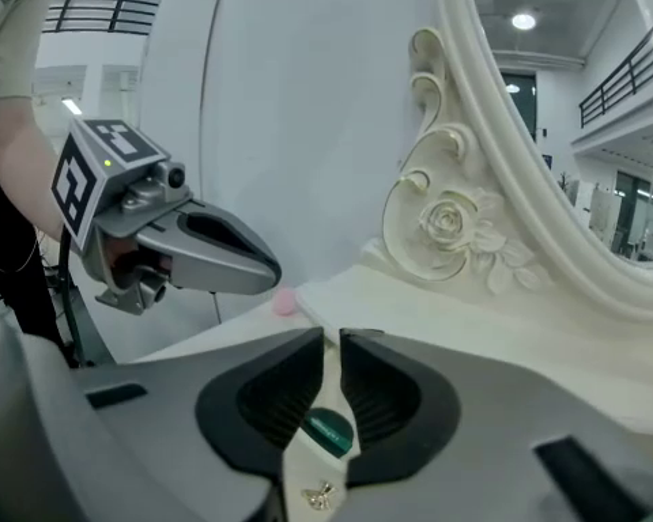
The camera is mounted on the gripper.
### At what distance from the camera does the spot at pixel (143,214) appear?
About 12.0 cm

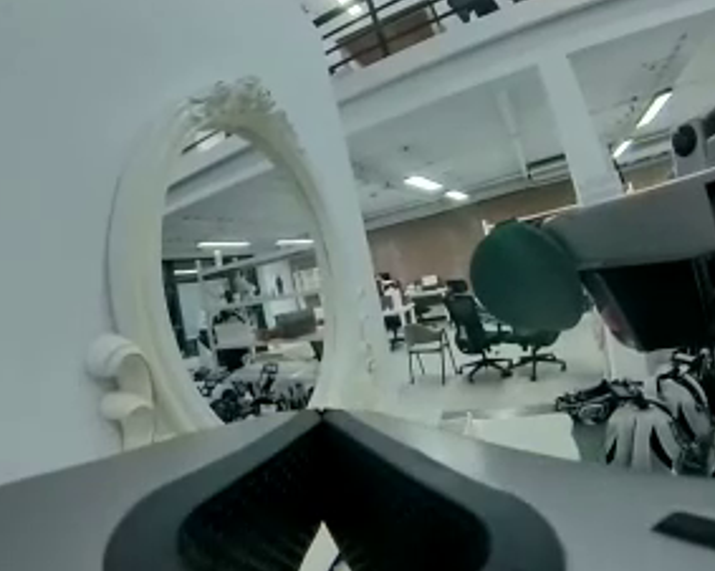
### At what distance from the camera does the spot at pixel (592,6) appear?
About 216.4 cm

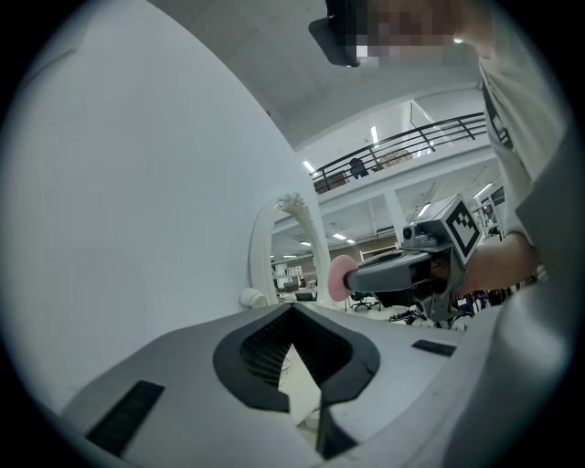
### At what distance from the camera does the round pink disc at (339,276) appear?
About 16.6 cm

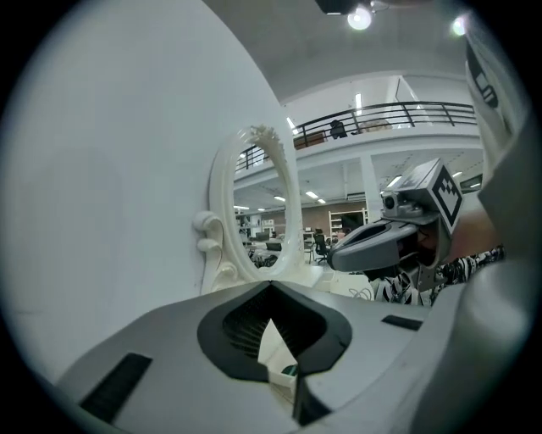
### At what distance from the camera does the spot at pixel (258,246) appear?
About 395.6 cm

